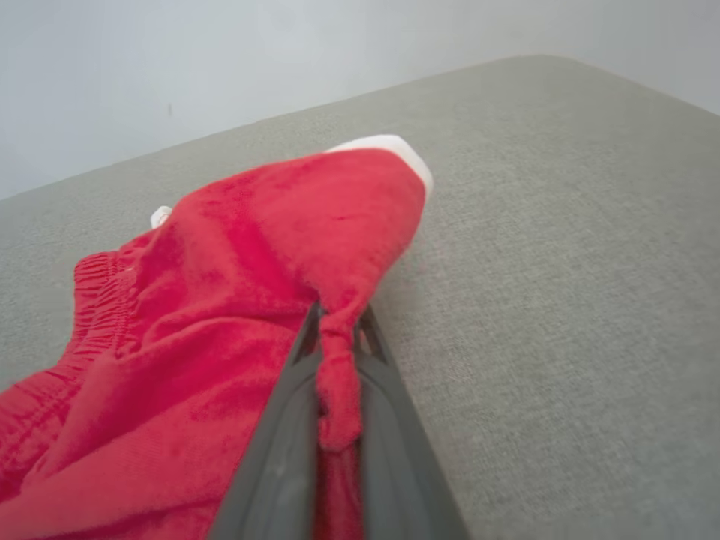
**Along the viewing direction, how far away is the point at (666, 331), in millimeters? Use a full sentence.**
From the viewpoint of this photo, the point at (666, 331) is 145 millimeters away.

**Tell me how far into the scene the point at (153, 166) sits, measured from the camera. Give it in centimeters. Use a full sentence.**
The distance from the camera to the point at (153, 166) is 34.3 centimeters.

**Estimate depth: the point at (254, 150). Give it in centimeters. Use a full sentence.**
The point at (254, 150) is at a depth of 32.3 centimeters.

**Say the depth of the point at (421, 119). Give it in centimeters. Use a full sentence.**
From the lens, the point at (421, 119) is about 31.1 centimeters away.

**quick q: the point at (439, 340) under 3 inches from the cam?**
no

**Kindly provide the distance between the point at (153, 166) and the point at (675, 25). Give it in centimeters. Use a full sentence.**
The straight-line distance between the point at (153, 166) and the point at (675, 25) is 79.8 centimeters.

